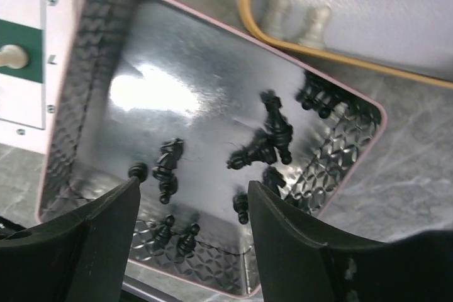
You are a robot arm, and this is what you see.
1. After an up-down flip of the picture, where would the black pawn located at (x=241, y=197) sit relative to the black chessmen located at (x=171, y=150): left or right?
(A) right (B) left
(A)
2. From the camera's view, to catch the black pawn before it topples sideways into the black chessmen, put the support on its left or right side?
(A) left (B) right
(A)
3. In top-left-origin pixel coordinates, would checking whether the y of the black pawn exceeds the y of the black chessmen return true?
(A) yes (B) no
(A)
